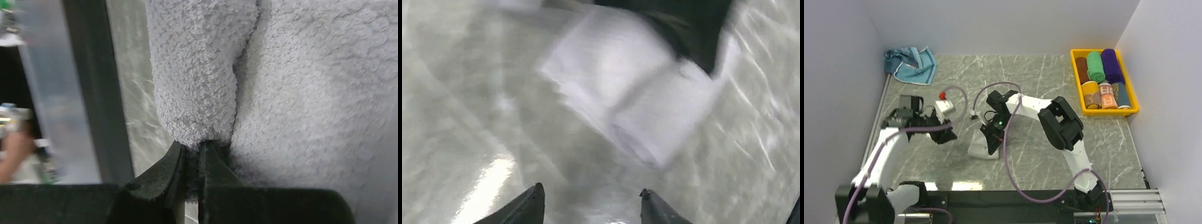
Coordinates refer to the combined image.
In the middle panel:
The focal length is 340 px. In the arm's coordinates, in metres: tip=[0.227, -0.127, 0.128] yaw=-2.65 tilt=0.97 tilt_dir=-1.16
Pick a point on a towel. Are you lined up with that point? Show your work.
Towel: pixel (624, 92)
Spot straight below the gripper: (580, 190)
Offset right in the picture ≈ 0.035 m
Offset up in the picture ≈ 0.081 m
Picture right, in the arm's axes = (cos(yaw), sin(yaw)) = (cos(-2.65), sin(-2.65)) = (-0.882, -0.472)
Picture up, in the arm's axes = (-sin(yaw), cos(yaw)) = (0.472, -0.882)
Move = offset right × picture right + offset up × picture up = 0.035 × (-0.882, -0.472) + 0.081 × (0.472, -0.882) = (0.007, -0.088) m
Goal = tip + move = (0.227, -0.127) + (0.007, -0.088) = (0.234, -0.215) m
Length of the move = √(0.007² + (-0.088)²) = 0.088 m
Lined up (within 0.02 m)? 0.088 ≥ 0.02, so no
